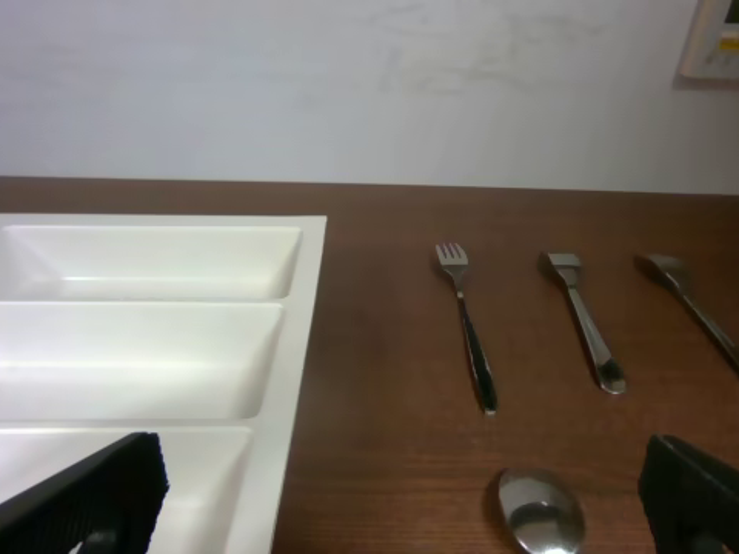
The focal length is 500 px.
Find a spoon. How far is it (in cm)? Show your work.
Location: (541, 507)
Endpoints: (502, 511), (581, 511)
Apparent span = 581 - 502 = 79 px
Real span ≈ 4.1 cm
Distance = focal length * real span / apparent span = 500 * 4.1 / 79 = 25.9 cm
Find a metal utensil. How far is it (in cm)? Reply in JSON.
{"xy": [664, 268], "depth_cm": 45.6}
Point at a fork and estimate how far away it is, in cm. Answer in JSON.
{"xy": [454, 262], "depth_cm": 45.4}
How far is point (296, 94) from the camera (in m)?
0.56
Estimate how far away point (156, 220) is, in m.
0.42
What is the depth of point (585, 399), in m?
0.33
